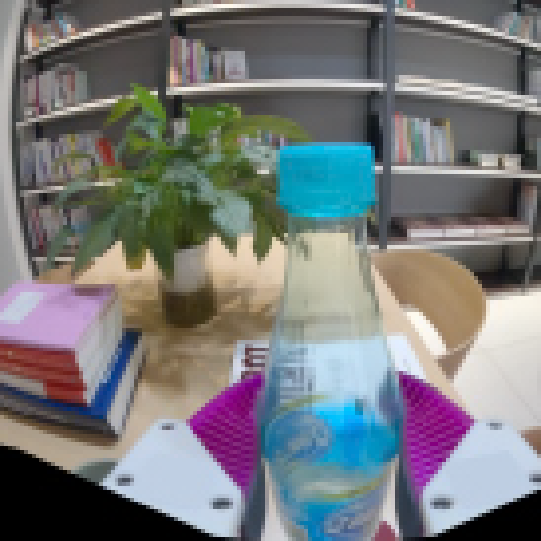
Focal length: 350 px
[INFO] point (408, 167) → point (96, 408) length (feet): 5
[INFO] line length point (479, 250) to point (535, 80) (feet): 4
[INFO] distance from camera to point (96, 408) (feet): 1
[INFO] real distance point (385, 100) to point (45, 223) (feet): 7
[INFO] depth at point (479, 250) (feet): 7
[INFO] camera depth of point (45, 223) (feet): 6
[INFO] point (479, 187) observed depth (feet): 6
